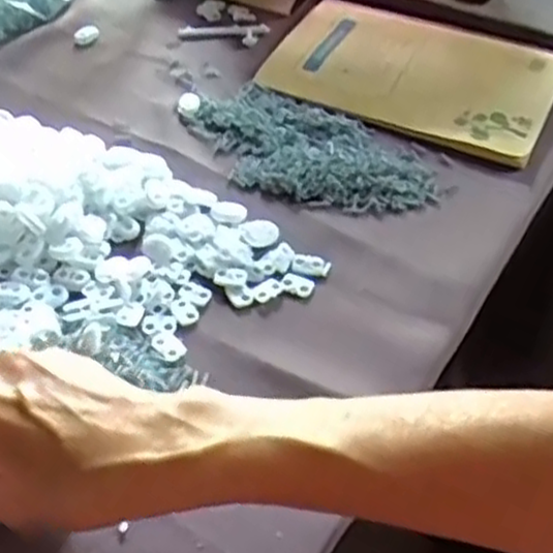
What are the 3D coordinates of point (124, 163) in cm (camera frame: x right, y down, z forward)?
(-10.1, -7.5, 51.2)

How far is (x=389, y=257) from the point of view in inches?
18.92

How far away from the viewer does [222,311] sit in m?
0.438

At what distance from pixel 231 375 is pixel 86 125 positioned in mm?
245

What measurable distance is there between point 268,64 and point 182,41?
89mm

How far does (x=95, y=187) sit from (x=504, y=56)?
1.148 ft

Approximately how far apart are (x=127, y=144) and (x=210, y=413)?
0.289 m

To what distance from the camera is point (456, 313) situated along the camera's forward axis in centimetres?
45.2

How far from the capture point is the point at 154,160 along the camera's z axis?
51.6 cm

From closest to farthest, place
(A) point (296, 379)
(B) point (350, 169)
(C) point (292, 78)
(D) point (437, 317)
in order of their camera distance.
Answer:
1. (A) point (296, 379)
2. (D) point (437, 317)
3. (B) point (350, 169)
4. (C) point (292, 78)

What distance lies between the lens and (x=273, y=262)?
46.5 cm

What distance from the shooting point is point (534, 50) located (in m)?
0.631

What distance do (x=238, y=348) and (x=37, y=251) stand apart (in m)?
0.135

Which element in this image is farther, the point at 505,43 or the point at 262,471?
the point at 505,43

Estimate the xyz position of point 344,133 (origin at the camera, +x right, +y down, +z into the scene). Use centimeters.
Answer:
(4.7, -10.1, 55.4)

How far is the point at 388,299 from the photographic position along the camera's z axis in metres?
0.456

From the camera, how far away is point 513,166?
1.785ft

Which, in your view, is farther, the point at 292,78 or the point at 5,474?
the point at 292,78

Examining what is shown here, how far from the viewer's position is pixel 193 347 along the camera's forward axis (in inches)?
16.44

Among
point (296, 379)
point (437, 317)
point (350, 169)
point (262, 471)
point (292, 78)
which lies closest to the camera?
point (262, 471)

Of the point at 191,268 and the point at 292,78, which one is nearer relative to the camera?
the point at 191,268

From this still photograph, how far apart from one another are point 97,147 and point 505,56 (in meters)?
0.333

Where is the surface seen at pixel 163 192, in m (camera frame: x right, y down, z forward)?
(-0.072, -0.053, 0.494)
